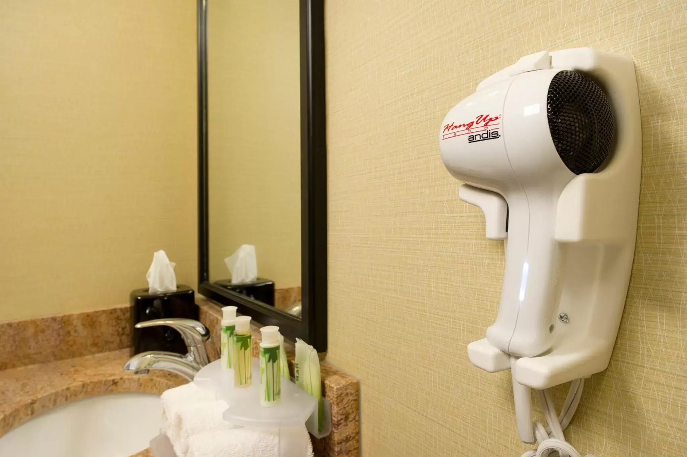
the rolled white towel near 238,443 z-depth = 549 millimeters
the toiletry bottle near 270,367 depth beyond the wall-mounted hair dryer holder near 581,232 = 259 millimeters
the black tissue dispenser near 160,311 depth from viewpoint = 978 millimeters
